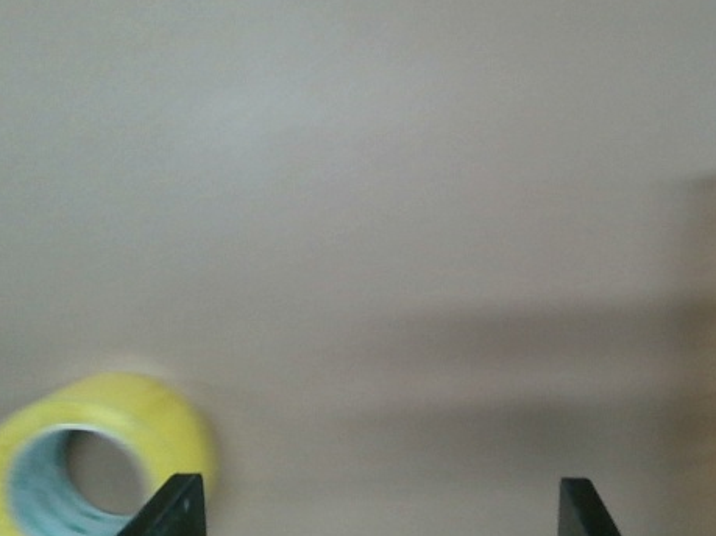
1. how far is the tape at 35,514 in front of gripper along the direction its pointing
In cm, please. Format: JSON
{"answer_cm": 16.2}
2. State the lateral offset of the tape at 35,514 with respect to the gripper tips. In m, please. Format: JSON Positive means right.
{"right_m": -0.207}
